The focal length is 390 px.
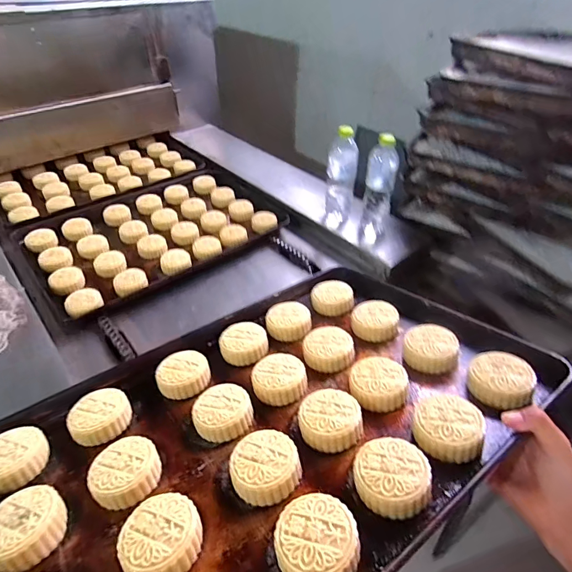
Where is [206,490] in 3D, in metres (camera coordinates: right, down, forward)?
(-0.080, 0.204, 0.389)

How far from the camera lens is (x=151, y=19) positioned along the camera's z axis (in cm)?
120.7

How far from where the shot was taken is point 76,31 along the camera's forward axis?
1.11 m

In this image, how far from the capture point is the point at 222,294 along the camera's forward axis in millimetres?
879

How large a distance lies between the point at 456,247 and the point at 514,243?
0.467 feet

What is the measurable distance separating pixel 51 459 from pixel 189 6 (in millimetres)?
1366

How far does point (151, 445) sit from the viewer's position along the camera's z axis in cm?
41.5

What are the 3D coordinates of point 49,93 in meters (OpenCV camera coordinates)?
(-0.697, -0.569, 1.149)

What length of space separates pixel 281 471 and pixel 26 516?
236 mm

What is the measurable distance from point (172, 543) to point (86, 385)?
11.23 inches

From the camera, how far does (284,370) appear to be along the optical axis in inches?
19.16

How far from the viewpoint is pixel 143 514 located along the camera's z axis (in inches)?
13.55

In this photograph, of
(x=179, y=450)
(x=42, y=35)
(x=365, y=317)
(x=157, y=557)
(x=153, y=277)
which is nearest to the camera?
(x=157, y=557)

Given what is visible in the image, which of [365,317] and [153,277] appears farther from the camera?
[153,277]

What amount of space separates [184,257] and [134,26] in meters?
0.82

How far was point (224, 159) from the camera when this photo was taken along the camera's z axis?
4.197ft

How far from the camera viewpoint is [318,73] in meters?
1.74

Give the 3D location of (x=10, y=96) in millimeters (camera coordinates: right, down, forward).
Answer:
(-773, -530, 1091)

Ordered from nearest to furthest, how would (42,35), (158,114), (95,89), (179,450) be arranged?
(179,450) → (42,35) → (95,89) → (158,114)

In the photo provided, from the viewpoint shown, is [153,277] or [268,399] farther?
[153,277]

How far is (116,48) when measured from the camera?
1.19 meters

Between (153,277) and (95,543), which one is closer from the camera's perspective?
(95,543)

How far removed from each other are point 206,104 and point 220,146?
228mm
